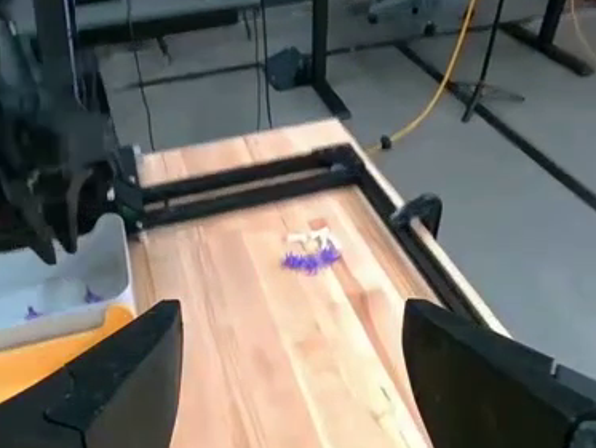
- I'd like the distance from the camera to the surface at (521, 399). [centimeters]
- The distance from the camera to the surface at (521, 399) is 6.9 cm.
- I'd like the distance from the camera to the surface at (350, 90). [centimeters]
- The distance from the camera to the surface at (350, 90) is 279.5 cm.
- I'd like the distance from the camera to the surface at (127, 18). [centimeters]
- The distance from the camera to the surface at (127, 18) is 91.5 cm.
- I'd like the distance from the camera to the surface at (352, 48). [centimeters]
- The distance from the camera to the surface at (352, 48) is 321.0 cm.
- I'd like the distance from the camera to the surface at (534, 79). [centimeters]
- The distance from the camera to the surface at (534, 79) is 286.2 cm.
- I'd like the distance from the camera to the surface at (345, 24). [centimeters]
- The distance from the camera to the surface at (345, 24) is 347.5 cm.
